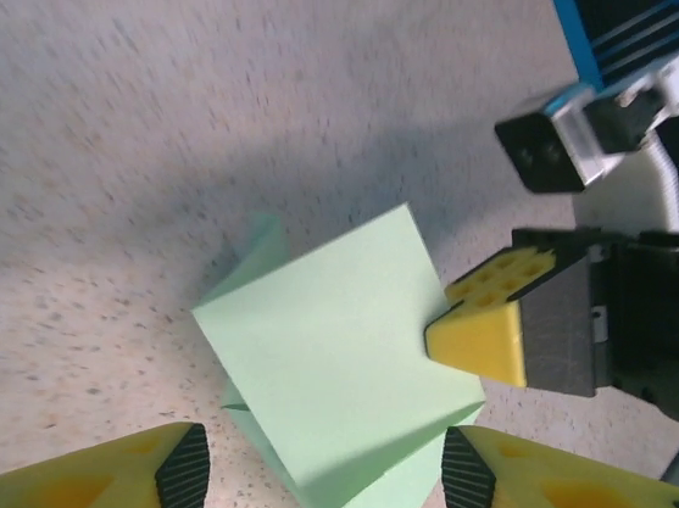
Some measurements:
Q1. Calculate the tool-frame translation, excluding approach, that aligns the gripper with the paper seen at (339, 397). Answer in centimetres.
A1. The gripper should go 1 centimetre right and 6 centimetres down.

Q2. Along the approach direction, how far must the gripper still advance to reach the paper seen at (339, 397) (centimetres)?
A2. About 8 centimetres, forward only.

